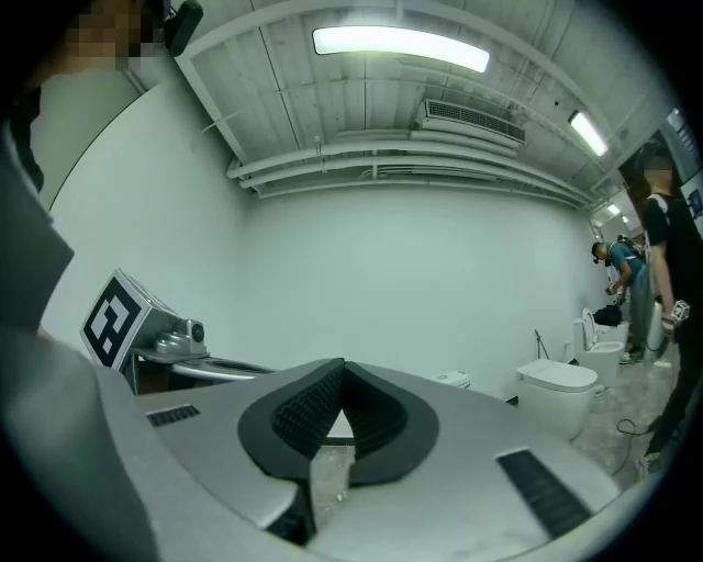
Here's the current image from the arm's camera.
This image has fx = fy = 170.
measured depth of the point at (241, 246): 1.5 m
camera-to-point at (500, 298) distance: 1.2 m
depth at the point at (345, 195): 1.5 m
